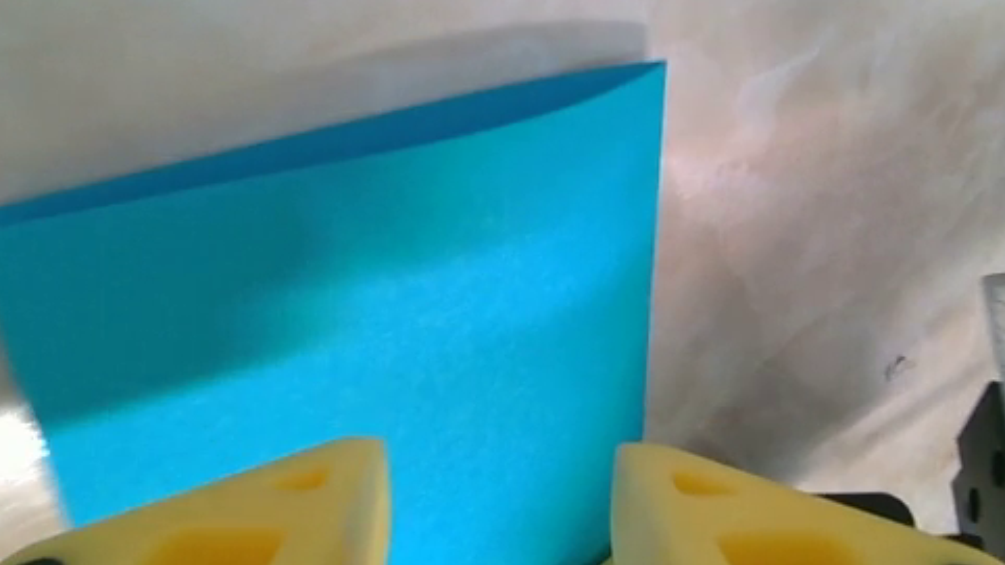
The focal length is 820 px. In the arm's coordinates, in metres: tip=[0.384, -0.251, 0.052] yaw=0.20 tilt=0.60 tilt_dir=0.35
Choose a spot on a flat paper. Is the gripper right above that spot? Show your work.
Flat paper: pixel (386, 278)
Where the gripper would land: (379, 353)
Gap right in the picture: about 0.001 m
Gap up in the picture: about 0.012 m
Picture right, in the arm's axes = (cos(yaw), sin(yaw)) = (cos(0.20), sin(0.20)) = (0.980, 0.199)
Picture up, in the arm's axes = (-sin(yaw), cos(yaw)) = (-0.199, 0.980)
Move = gap right * picture right + gap up * picture up = 0.001 * (0.980, 0.199) + 0.012 * (-0.199, 0.980) = (-0.001, 0.012) m
Goal = tip + move = (0.384, -0.251) + (-0.001, 0.012) = (0.383, -0.239) m
Distance to move = sqrt((-0.001)^2 + 0.012^2) = 0.012 m
Lined up (within 0.02 m)? 0.012 < 0.02, so yes
